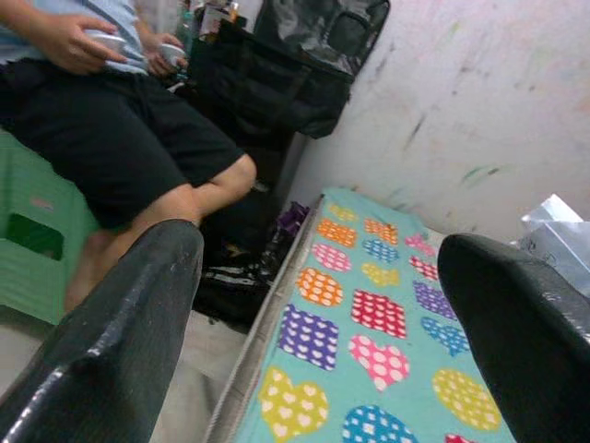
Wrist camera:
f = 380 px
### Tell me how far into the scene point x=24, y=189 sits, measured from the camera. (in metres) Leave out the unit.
0.774

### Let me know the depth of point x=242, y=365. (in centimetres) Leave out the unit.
63.7

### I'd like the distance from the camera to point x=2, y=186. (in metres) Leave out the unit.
0.780

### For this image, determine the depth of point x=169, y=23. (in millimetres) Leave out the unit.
1210

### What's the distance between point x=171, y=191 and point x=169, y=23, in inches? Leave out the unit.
32.2

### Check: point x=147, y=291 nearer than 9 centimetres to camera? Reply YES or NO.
YES.

